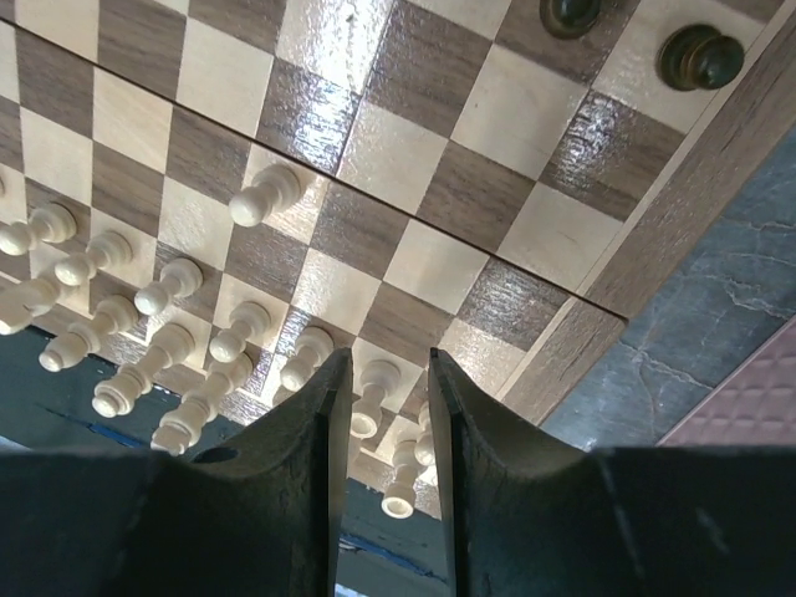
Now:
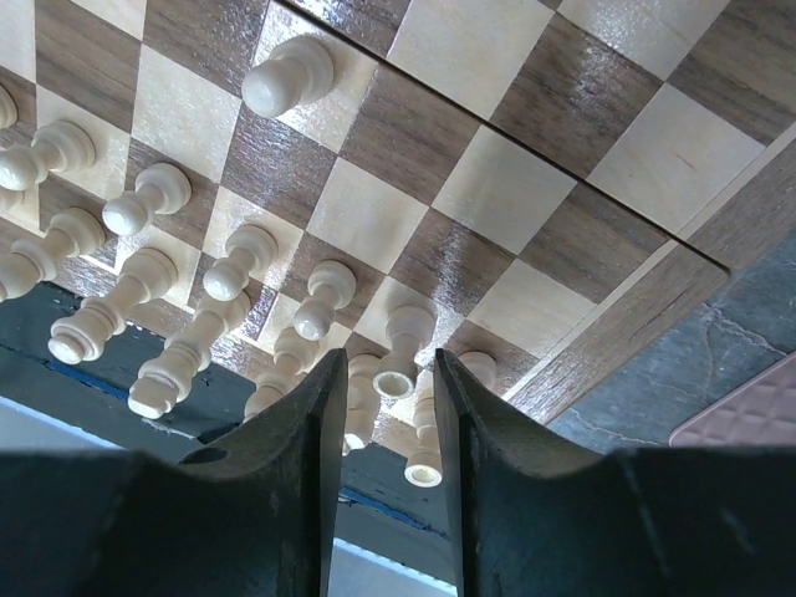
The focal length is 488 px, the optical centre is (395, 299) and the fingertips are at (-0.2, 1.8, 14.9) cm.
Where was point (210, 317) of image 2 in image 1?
[219, 377]
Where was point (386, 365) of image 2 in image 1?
[357, 409]
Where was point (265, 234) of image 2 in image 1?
[259, 308]
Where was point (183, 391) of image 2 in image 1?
[194, 436]
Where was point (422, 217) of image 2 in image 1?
[377, 289]
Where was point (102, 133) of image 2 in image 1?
[137, 239]
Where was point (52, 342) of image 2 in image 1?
[95, 400]
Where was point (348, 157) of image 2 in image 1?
[316, 247]
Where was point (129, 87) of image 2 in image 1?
[156, 205]
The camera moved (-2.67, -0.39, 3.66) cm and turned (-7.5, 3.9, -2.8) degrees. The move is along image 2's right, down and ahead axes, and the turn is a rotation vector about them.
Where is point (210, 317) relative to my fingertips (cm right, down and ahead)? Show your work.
Same point in image 1: (219, 377)
Lens distortion: small
Without the rotation = (219, 377) rotated by (7.5, -3.9, 2.8) degrees = (181, 304)
Parallax in x = 181 - 210 = -29 px
Pixels from centre = 181 - 395 = -214 px
Depth = (focal length * move right - pixels from centre * move ahead) / parallax = (488 * (-2.67) - (-214) * 3.66) / (-29) = (-1302.96 - (-783.24)) / (-29) = -519.72 / (-29) = 17.9 cm
Right of the camera = (x - centre x) * depth / focal length = (210 - 395) * 17.9 / 488 = -6.8 cm
Down from the camera = (y - centre y) * depth / focal length = (317 - 299) * 17.9 / 488 = 0.7 cm
From the fingertips = (right, down, depth) - fingertips = (-6.8, 0.7, 17.9) - (-0.2, 1.8, 14.9) = (-6.6, -1.1, 3.0) cm
Would the fingertips close on that exact spot? no
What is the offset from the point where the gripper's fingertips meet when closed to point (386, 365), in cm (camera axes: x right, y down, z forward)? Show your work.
Same point in image 1: (357, 409)
Lens distortion: small
Without the rotation = (357, 409) rotated by (7.5, -3.9, 2.8) degrees = (321, 341)
Parallax in x = 321 - 386 = -65 px
Pixels from centre = 321 - 395 = -74 px
Depth = (focal length * move right - pixels from centre * move ahead) / parallax = (488 * (-2.67) - (-74) * 3.66) / (-65) = (-1302.96 - (-270.84)) / (-65) = -1032.12 / (-65) = 15.9 cm
Right of the camera = (x - centre x) * depth / focal length = (386 - 395) * 15.9 / 488 = -0.3 cm
Down from the camera = (y - centre y) * depth / focal length = (365 - 299) * 15.9 / 488 = 2.2 cm
From the fingertips = (right, down, depth) - fingertips = (-0.3, 2.2, 15.9) - (-0.2, 1.8, 14.9) = (-0.1, 0.4, 1.0) cm
Would the fingertips close on that exact spot? yes
